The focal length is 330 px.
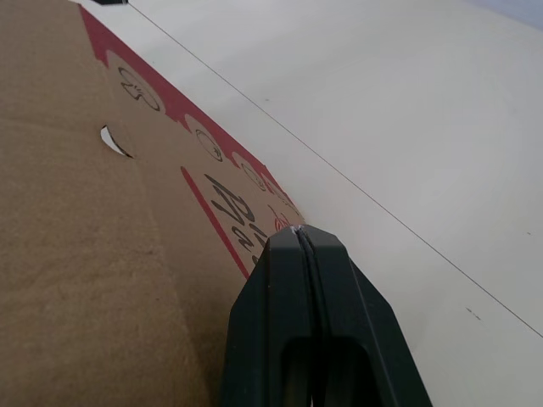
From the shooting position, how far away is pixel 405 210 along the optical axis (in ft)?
1.01

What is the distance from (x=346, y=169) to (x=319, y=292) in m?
0.29

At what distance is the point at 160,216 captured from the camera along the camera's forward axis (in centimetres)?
8.7

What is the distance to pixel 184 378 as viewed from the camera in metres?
0.07

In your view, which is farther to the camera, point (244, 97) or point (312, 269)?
point (244, 97)

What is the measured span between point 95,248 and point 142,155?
0.123 feet

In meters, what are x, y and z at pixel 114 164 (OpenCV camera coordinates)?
(-0.041, -0.010, 0.086)

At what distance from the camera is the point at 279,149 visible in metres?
0.36

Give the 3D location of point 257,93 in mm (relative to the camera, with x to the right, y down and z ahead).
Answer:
(-19, -138, 411)

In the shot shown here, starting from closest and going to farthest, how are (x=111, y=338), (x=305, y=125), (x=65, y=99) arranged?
(x=111, y=338) → (x=65, y=99) → (x=305, y=125)

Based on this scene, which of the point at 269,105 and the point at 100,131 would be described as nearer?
the point at 100,131

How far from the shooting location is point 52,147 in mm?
77

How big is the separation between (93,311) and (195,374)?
0.02m

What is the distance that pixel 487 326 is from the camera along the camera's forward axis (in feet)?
0.82

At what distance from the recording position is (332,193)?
32.3 cm

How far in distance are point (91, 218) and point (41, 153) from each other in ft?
0.07

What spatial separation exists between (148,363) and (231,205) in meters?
0.09

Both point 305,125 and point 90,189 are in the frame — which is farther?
point 305,125

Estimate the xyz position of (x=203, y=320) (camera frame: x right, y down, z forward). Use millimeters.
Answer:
(-16, 27, 76)

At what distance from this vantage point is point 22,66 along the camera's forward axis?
9.0 cm

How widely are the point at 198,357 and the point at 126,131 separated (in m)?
0.07

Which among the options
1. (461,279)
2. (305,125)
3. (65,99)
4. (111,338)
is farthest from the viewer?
(305,125)

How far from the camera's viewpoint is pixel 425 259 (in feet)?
0.92
